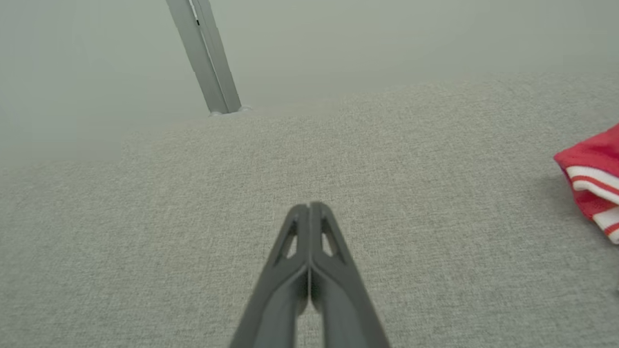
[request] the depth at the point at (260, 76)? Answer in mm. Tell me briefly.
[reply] From the lens, the point at (260, 76) is about 691 mm away.
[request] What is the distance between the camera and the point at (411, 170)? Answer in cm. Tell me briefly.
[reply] In camera coordinates, the point at (411, 170) has a depth of 25.4 cm.
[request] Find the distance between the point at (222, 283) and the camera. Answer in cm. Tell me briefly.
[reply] Looking through the camera, the point at (222, 283) is about 20.0 cm away.
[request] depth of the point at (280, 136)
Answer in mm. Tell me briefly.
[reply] From the viewpoint of this photo, the point at (280, 136) is 332 mm away.
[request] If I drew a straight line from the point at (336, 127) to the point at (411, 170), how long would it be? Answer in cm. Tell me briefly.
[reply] The point at (411, 170) lies at a distance from the point at (336, 127) of about 9.8 cm.
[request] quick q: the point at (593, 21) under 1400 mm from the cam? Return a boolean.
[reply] True
